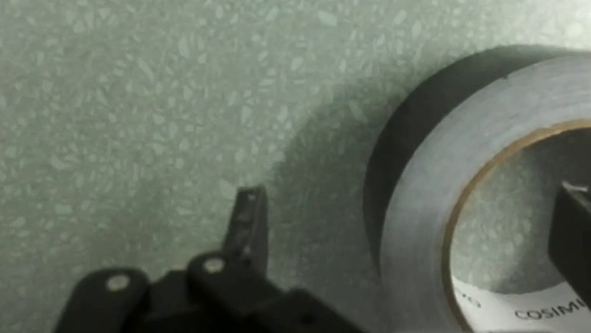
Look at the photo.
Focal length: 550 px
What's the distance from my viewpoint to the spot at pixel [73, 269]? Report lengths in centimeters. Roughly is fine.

roughly 22 cm

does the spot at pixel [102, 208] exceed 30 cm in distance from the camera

no

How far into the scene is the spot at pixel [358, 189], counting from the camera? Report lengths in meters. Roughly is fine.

roughly 0.21 m

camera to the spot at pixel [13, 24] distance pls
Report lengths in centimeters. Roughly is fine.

roughly 20 cm

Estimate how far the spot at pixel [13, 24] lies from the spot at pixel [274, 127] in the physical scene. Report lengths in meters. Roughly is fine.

roughly 0.10 m

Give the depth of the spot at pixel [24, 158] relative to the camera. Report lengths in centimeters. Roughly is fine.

roughly 21 cm

